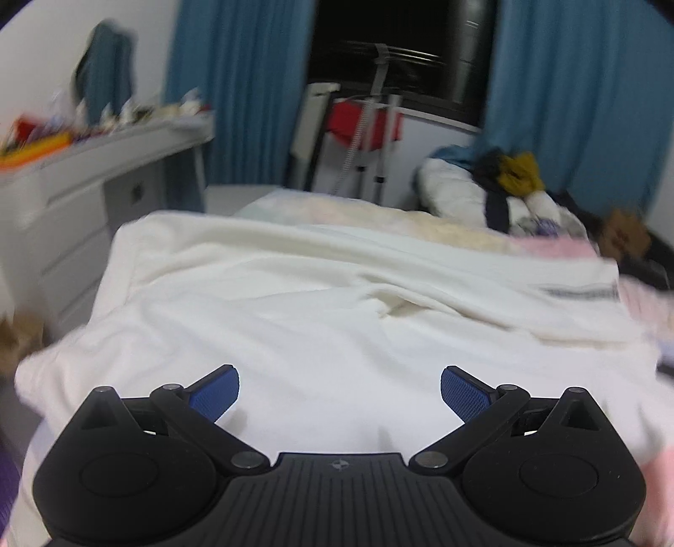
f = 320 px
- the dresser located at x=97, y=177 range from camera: 86 cm
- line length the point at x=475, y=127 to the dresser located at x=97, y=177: 183 cm
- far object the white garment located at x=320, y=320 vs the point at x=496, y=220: the point at x=496, y=220
